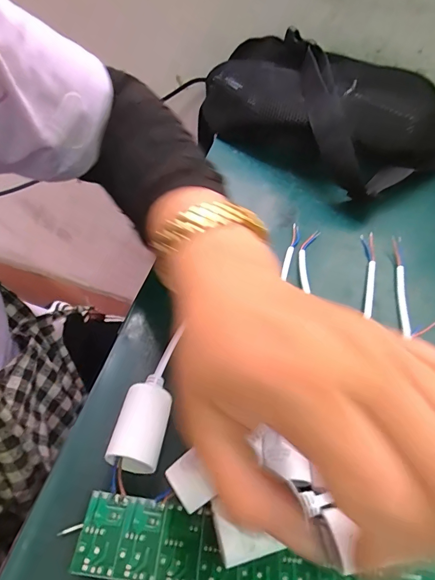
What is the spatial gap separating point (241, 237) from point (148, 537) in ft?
0.523

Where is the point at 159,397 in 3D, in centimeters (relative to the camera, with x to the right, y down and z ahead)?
(-3.4, 6.3, 23.1)

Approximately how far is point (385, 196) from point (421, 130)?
9.0cm

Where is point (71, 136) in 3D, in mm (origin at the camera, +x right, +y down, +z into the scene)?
(-97, -102, 248)

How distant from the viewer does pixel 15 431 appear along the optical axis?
0.247 meters

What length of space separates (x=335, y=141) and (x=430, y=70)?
17.2 cm

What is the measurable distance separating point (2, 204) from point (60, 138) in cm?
79.8

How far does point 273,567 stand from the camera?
0.655ft

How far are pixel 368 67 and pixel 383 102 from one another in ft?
0.172

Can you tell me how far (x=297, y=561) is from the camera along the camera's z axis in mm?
203

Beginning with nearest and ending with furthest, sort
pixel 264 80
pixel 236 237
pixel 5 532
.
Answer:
1. pixel 236 237
2. pixel 5 532
3. pixel 264 80

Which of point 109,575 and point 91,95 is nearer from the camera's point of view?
point 109,575

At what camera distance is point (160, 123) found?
261mm

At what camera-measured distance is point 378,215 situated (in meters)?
0.354

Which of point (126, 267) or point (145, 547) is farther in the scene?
point (126, 267)

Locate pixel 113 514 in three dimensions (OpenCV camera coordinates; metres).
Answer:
(-0.054, 0.116, 0.206)

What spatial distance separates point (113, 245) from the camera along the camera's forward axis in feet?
2.993

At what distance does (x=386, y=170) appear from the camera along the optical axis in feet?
1.214

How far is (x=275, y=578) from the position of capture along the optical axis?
0.197 metres

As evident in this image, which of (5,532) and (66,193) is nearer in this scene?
(5,532)

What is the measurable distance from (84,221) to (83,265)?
17.5 cm

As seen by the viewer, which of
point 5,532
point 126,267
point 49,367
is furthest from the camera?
point 126,267

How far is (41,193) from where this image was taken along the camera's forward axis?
848 mm
